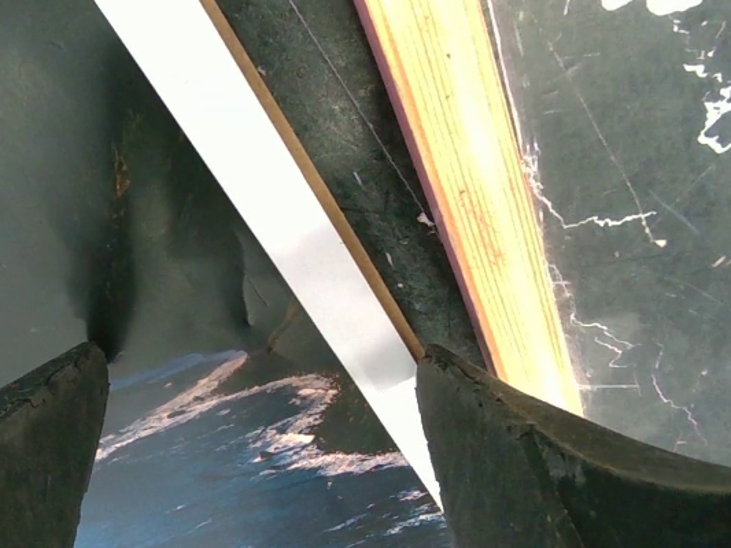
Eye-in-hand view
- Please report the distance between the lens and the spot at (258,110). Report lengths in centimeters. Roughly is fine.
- 12 centimeters
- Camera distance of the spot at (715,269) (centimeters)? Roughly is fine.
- 16 centimeters
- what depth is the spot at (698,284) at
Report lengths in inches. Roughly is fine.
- 7 inches
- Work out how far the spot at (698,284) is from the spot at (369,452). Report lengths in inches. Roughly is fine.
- 4 inches
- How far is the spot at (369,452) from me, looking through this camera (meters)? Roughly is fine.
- 0.18 meters
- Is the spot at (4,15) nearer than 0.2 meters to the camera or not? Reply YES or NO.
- YES
